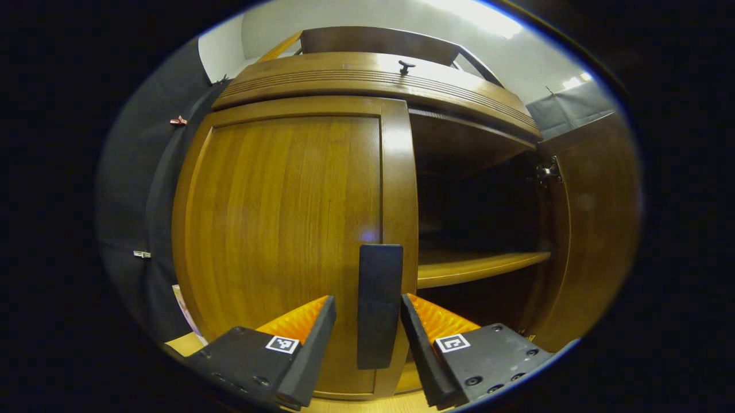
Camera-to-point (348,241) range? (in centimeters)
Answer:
15.5
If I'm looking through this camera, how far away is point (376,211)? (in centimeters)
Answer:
16.1
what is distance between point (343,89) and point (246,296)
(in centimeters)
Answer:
28.0
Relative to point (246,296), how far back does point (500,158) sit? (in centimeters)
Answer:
14.8
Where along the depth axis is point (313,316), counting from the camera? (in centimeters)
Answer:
10.0
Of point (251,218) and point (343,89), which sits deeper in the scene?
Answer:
point (343,89)
